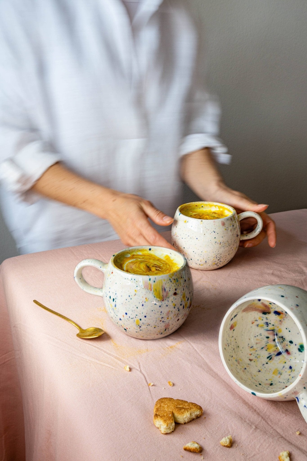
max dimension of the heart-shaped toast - 0.051 metres
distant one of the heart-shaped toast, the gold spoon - the gold spoon
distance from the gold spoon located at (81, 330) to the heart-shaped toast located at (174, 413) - 0.181 metres
